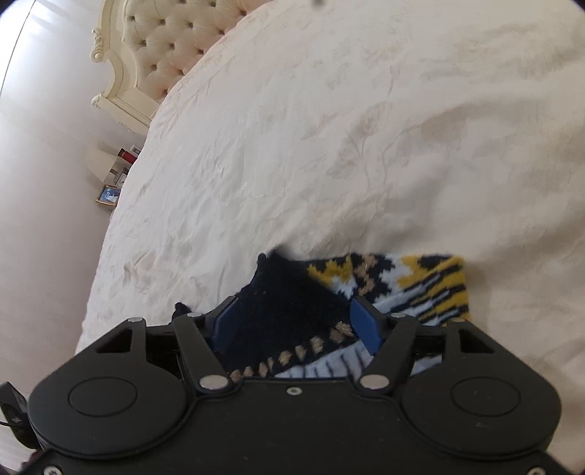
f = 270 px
Depth reading at the surface at (427, 261)? A rough figure will do.
15cm

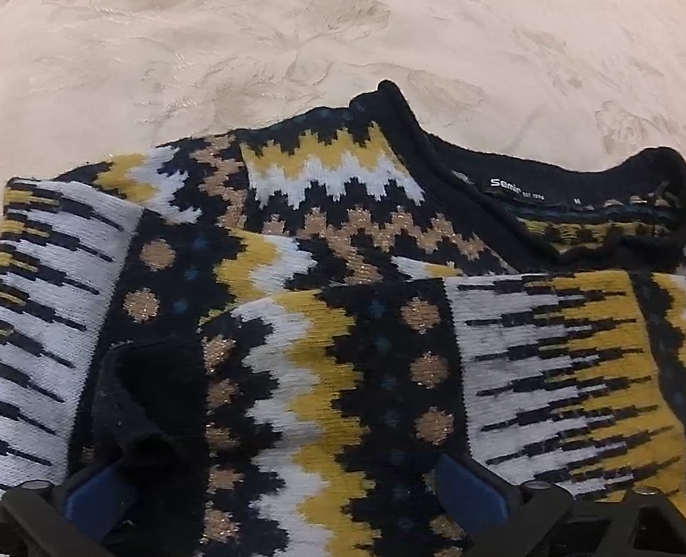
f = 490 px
Depth reading at the surface at (181, 120)? A rough figure will do.
20cm

